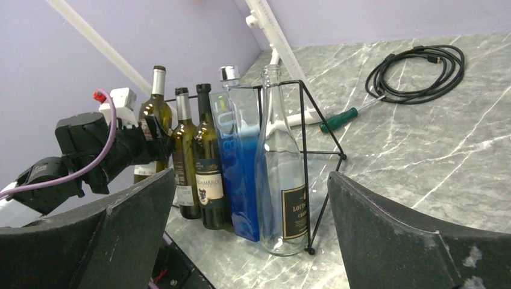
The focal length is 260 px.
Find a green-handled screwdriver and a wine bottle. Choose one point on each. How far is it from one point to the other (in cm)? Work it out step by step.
Green-handled screwdriver: pixel (339, 120), depth ≈ 56.6 cm
Wine bottle: pixel (183, 132), depth ≈ 55.1 cm
Gap in the image plane ≈ 33.5 cm
Depth gap = 56.6 - 55.1 = 1.5 cm
Total distance = sqrt(gap in the image plane^2 + depth gap^2) = sqrt(33.5^2 + 1.5^2) = 33.5 cm
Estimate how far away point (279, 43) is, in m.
0.473
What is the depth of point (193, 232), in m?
0.617
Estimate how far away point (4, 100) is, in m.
0.576
